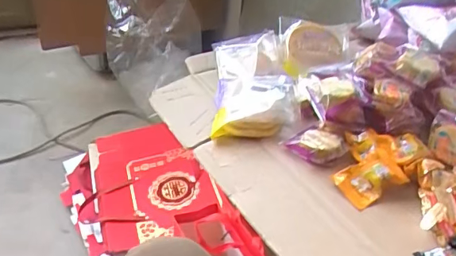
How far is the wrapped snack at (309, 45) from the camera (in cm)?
63.6
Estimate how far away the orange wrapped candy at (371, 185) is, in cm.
46.0
